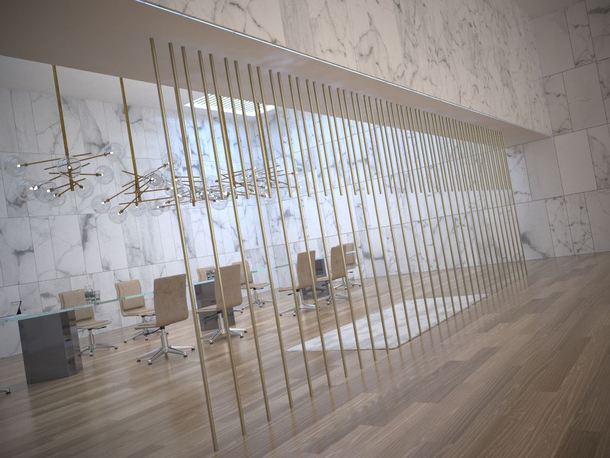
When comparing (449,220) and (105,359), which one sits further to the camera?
(449,220)

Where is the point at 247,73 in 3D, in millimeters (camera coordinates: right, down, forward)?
(-453, -1224, 4167)

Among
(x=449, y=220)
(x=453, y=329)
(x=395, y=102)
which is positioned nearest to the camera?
(x=453, y=329)

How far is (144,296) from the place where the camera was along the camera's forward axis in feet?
39.0

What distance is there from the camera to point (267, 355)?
563 cm

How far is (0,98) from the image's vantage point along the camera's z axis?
1003 cm

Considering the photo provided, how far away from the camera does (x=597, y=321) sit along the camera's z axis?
15.5ft

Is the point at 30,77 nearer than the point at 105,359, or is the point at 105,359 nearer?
the point at 105,359

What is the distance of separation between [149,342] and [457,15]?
6526 millimetres

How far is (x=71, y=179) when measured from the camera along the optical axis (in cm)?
713

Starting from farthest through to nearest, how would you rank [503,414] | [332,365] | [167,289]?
[167,289], [332,365], [503,414]

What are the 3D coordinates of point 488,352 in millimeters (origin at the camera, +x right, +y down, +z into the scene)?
(1479, 995, 4251)

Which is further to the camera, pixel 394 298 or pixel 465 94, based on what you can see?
pixel 394 298

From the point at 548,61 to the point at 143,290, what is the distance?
361 inches

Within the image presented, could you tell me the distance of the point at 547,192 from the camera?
1114cm

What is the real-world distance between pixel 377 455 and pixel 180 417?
1.80 meters

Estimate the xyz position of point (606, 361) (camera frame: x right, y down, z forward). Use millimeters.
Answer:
(2006, 883, 3518)

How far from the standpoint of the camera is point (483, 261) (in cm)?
1204

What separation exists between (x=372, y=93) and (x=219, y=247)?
30.4ft

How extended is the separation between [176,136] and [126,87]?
7.82 ft

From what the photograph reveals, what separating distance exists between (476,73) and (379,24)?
282cm

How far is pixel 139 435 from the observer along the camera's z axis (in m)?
3.59

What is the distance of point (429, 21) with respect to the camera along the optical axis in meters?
6.17
